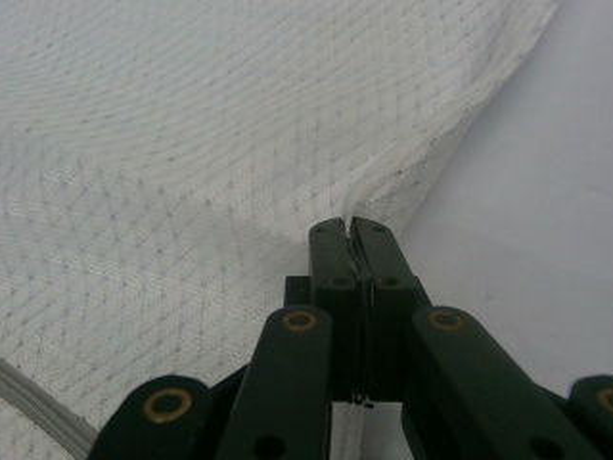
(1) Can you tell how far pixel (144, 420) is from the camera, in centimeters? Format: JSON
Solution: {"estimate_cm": 5.4}
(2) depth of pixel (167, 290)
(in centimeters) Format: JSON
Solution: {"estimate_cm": 13.3}
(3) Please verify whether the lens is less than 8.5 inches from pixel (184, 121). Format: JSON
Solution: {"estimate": true}
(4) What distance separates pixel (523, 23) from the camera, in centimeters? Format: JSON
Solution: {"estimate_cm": 15.1}
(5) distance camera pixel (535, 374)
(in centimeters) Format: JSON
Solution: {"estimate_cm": 11.9}
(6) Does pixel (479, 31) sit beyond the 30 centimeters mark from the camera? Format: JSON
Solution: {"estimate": false}
